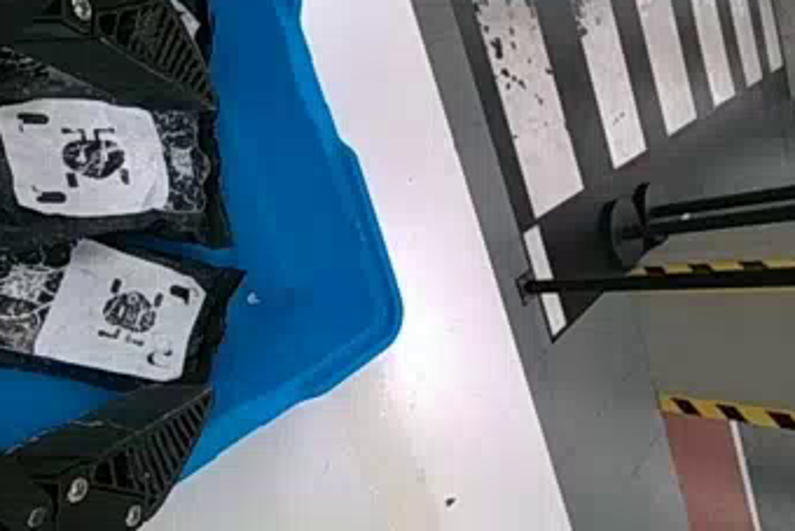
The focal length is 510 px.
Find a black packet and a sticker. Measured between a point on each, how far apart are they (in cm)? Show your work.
Black packet: pixel (127, 307), depth ≈ 24.4 cm
Sticker: pixel (83, 143), depth ≈ 23.0 cm
Offset across the image ≈ 7.8 cm
Depth offset = 24.4 − 23.0 = 1.4 cm
Distance = √(offset across the image² + depth offset²) = √(7.8² + 1.4²) = 7.9 cm
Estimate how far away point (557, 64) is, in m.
2.079
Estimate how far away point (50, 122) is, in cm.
22.3
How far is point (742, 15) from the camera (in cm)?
413.7
